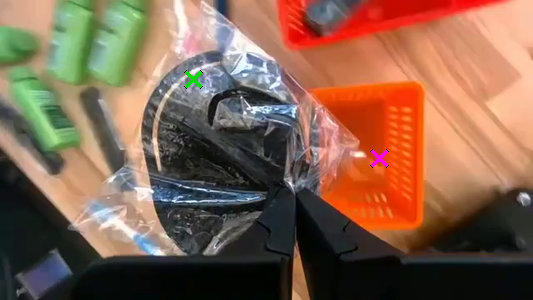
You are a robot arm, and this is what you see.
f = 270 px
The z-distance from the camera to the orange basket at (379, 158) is 10.0 inches.
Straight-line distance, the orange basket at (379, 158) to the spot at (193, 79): 7.7 inches.
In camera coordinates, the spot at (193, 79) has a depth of 4.6 inches.
